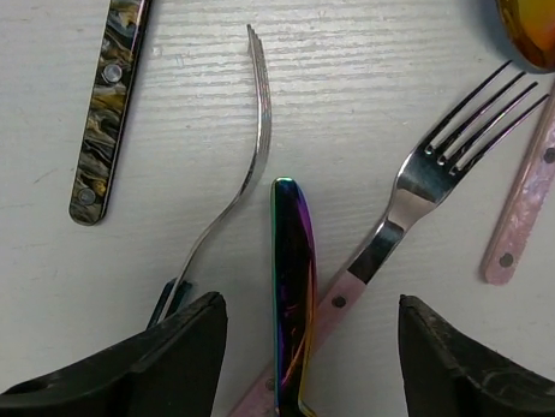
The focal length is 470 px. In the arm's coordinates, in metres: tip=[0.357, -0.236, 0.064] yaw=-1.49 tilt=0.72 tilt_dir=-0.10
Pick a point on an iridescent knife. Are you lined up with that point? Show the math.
Iridescent knife: at (291, 270)
Spot straight below the gripper: (300, 278)
Error right in the picture ≈ -0.003 m
Error up in the picture ≈ 0.003 m
Picture right, in the arm's axes = (cos(yaw), sin(yaw)) = (cos(-1.49), sin(-1.49)) = (0.081, -0.997)
Picture up, in the arm's axes = (-sin(yaw), cos(yaw)) = (0.997, 0.081)
Move = error right × picture right + error up × picture up = -0.003 × (0.081, -0.997) + 0.003 × (0.997, 0.081) = (0.003, 0.003) m
Goal = tip + move = (0.357, -0.236) + (0.003, 0.003) = (0.360, -0.233) m
Length of the move = √(0.003² + 0.003²) = 0.004 m
Lined up (within 0.02 m)? 0.004 < 0.02, so yes
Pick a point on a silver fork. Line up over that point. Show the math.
Silver fork: at (254, 167)
Spot straight below the gripper: (300, 278)
Error right in the picture ≈ -0.017 m
Error up in the picture ≈ 0.042 m
Picture right, in the arm's axes = (cos(yaw), sin(yaw)) = (cos(-1.49), sin(-1.49)) = (0.081, -0.997)
Picture up, in the arm's axes = (-sin(yaw), cos(yaw)) = (0.997, 0.081)
Move = error right × picture right + error up × picture up = -0.017 × (0.081, -0.997) + 0.042 × (0.997, 0.081) = (0.040, 0.020) m
Goal = tip + move = (0.357, -0.236) + (0.040, 0.020) = (0.397, -0.216) m
Length of the move = √(0.040² + 0.020²) = 0.045 m
Lined up to begin with (within 0.02 m)? 0.045 ≥ 0.02, so no
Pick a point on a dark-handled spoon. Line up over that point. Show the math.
Dark-handled spoon: at (114, 78)
Spot straight below the gripper: (300, 278)
Error right in the picture ≈ -0.065 m
Error up in the picture ≈ 0.075 m
Picture right, in the arm's axes = (cos(yaw), sin(yaw)) = (cos(-1.49), sin(-1.49)) = (0.081, -0.997)
Picture up, in the arm's axes = (-sin(yaw), cos(yaw)) = (0.997, 0.081)
Move = error right × picture right + error up × picture up = -0.065 × (0.081, -0.997) + 0.075 × (0.997, 0.081) = (0.070, 0.071) m
Goal = tip + move = (0.357, -0.236) + (0.070, 0.071) = (0.427, -0.165) m
Length of the move = √(0.070² + 0.071²) = 0.100 m
Lined up to begin with (within 0.02 m)? 0.100 ≥ 0.02, so no
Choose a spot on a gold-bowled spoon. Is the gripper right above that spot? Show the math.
Gold-bowled spoon: at (541, 12)
Spot straight below the gripper: (300, 278)
Error right in the picture ≈ 0.087 m
Error up in the picture ≈ 0.097 m
Picture right, in the arm's axes = (cos(yaw), sin(yaw)) = (cos(-1.49), sin(-1.49)) = (0.081, -0.997)
Picture up, in the arm's axes = (-sin(yaw), cos(yaw)) = (0.997, 0.081)
Move = error right × picture right + error up × picture up = 0.087 × (0.081, -0.997) + 0.097 × (0.997, 0.081) = (0.104, -0.079) m
Goal = tip + move = (0.357, -0.236) + (0.104, -0.079) = (0.461, -0.315) m
Length of the move = √(0.104² + (-0.079)²) = 0.131 m
Lined up (within 0.02 m)? 0.131 ≥ 0.02, so no
